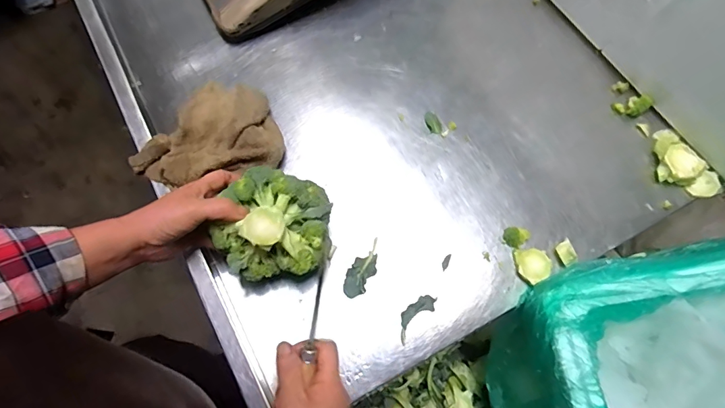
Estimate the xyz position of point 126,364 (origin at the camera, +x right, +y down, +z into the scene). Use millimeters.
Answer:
(-155, 105, 276)

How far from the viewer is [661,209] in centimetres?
54.2

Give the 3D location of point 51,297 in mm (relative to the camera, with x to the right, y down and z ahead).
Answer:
(-265, 80, 359)

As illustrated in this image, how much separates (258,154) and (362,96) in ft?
0.57

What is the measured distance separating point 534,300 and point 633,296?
3.89 inches

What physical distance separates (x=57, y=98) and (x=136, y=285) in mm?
676

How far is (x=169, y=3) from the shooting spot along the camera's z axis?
619 mm

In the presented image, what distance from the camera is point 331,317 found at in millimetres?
508

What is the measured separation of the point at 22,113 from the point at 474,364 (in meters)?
1.55

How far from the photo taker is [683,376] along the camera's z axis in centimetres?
45.8

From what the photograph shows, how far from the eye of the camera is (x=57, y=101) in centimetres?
136.5

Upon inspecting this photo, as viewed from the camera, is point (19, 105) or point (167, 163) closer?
point (167, 163)

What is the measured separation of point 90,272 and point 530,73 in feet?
1.92

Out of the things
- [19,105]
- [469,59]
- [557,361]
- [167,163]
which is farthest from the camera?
[19,105]

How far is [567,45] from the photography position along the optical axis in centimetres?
61.5

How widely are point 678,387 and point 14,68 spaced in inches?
73.21

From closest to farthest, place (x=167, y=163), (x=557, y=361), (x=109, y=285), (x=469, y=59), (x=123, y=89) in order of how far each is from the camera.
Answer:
1. (x=557, y=361)
2. (x=167, y=163)
3. (x=123, y=89)
4. (x=469, y=59)
5. (x=109, y=285)

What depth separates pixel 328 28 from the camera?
0.62m

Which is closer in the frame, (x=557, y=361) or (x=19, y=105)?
(x=557, y=361)

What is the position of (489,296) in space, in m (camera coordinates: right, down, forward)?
(0.153, 0.111, 0.509)

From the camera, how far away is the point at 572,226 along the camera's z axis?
536 mm

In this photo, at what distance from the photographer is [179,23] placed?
1.990 ft

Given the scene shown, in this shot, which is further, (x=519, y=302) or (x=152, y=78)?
(x=152, y=78)
